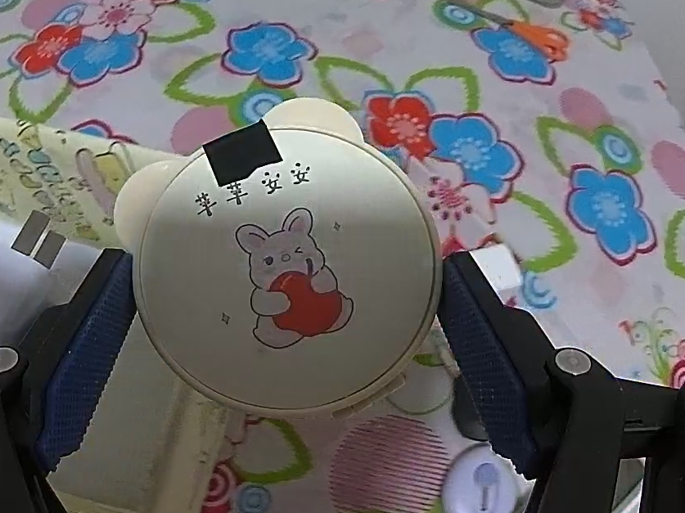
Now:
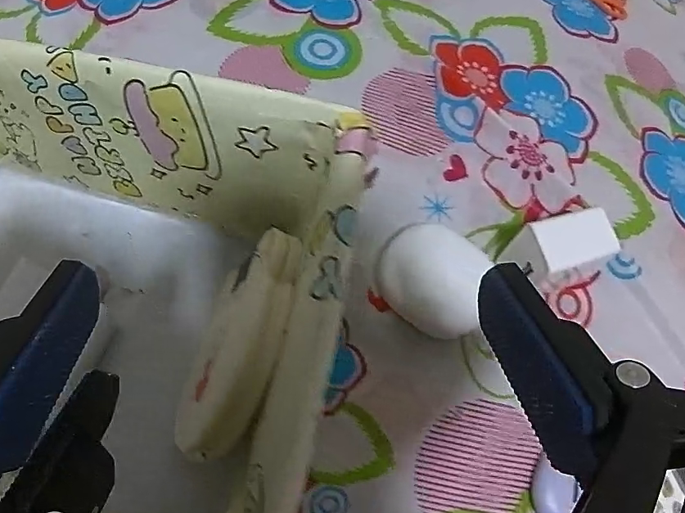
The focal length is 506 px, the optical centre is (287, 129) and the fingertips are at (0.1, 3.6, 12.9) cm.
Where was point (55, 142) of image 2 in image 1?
[28, 195]
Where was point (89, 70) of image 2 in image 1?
[50, 140]
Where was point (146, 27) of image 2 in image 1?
[112, 90]
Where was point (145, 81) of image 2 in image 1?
[91, 150]
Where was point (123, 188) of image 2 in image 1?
[84, 233]
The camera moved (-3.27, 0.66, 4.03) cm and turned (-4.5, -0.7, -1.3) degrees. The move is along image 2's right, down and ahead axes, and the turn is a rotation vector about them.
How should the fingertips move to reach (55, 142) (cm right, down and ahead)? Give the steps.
Match in image 1: (28, 195)
Lens distortion: too large to triangulate
Estimated depth ≈ 19.4 cm
Right of the camera ≈ -9.6 cm
Down from the camera ≈ 0.6 cm
Offset = (right, down, depth) − fingertips = (-9.6, 0.6, 19.4) − (0.1, 3.6, 12.9) = (-9.7, -3.0, 6.5) cm
Between the fingers? no
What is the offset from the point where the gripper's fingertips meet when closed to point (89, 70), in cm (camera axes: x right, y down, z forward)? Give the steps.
Match in image 1: (50, 140)
Lens distortion: too large to triangulate
Estimated depth ≈ 16.4 cm
Right of the camera ≈ -6.8 cm
Down from the camera ≈ -2.0 cm
Offset = (right, down, depth) − fingertips = (-6.8, -2.0, 16.4) − (0.1, 3.6, 12.9) = (-6.9, -5.6, 3.5) cm
Between the fingers? no
